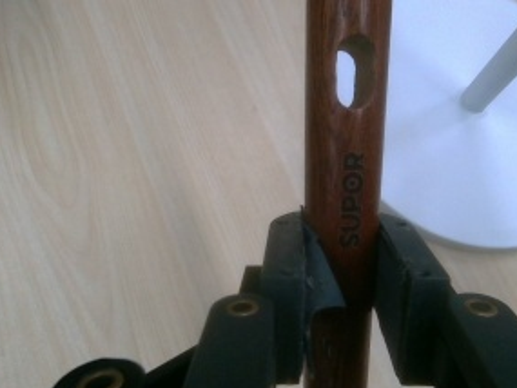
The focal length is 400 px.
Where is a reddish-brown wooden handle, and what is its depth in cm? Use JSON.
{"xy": [347, 22], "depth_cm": 7.9}
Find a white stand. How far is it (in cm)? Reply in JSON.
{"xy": [497, 173], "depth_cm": 26.3}
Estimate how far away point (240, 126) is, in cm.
25.8
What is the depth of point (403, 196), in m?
0.247
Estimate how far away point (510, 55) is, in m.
0.224
